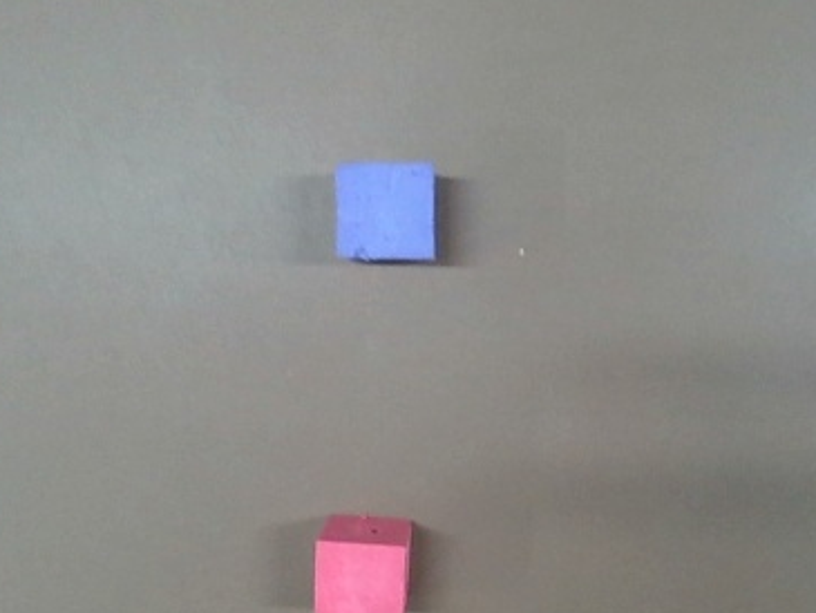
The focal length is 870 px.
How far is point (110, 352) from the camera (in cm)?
61.2
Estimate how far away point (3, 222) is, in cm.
60.1
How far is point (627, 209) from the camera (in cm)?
59.4
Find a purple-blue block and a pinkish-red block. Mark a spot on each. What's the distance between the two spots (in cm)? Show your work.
Purple-blue block: pixel (383, 195), depth ≈ 53.8 cm
Pinkish-red block: pixel (365, 551), depth ≈ 56.8 cm
Offset across the image ≈ 22.7 cm
Depth offset = 56.8 − 53.8 = 3.0 cm
Straight-line distance = √(offset across the image² + depth offset²) = √(22.7² + 3.0²) = 22.9 cm
